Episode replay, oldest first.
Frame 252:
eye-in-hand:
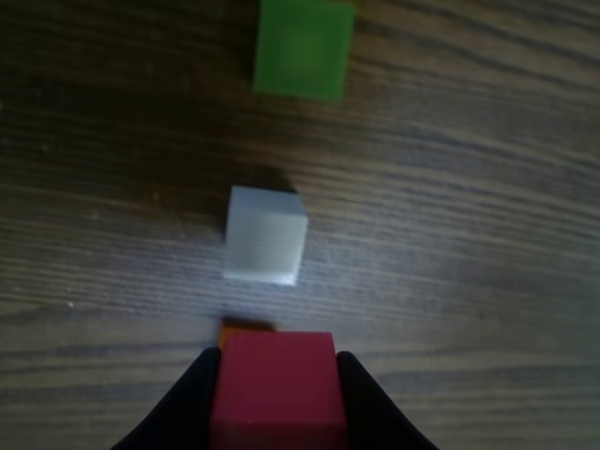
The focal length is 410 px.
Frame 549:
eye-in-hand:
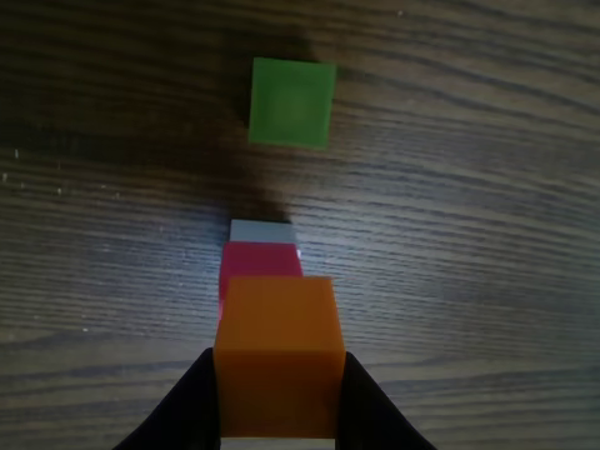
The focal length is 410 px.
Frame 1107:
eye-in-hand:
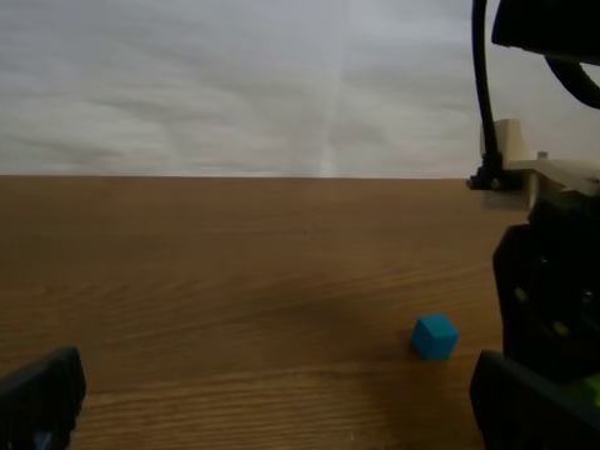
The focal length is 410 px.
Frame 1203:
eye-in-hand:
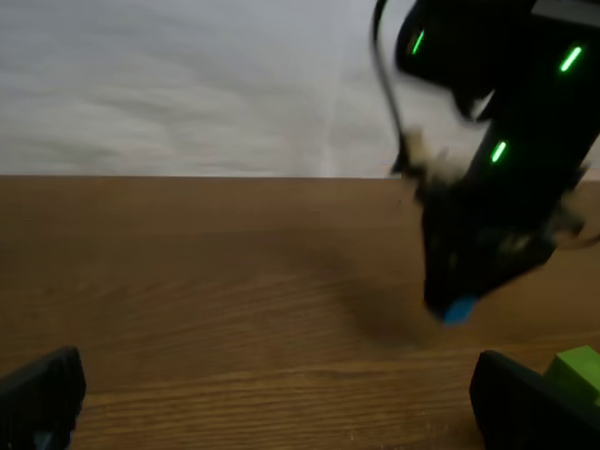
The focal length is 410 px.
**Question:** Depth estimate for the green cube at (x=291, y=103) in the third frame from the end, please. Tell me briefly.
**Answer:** About 12.9 cm from the camera.

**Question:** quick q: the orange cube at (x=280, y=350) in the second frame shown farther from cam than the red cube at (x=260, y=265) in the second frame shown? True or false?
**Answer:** false

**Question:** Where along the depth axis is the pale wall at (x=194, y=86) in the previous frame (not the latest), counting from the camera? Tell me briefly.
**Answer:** Estimated at 56.4 cm.

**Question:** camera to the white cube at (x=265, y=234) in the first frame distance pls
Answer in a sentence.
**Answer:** The camera is 13.5 cm from the white cube at (x=265, y=234) in the first frame.

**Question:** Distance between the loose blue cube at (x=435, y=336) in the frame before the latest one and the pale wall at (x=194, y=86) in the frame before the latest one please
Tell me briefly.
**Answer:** roughly 44.7 cm

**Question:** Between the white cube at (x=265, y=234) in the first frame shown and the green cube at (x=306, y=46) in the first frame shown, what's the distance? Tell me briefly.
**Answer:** Roughly 5.9 cm.

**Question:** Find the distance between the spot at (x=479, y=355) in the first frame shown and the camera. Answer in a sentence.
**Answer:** It's about 19.4 cm away.

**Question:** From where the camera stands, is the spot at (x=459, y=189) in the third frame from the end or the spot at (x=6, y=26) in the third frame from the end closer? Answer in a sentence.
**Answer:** The spot at (x=6, y=26) in the third frame from the end is nearer the lens.

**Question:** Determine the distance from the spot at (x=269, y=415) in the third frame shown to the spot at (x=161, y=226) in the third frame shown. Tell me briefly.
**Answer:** roughly 28.3 cm

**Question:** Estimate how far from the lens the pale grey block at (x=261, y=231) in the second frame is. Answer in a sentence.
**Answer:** The pale grey block at (x=261, y=231) in the second frame sits about 16.2 cm away.

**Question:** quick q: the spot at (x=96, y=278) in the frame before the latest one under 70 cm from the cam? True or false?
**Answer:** true

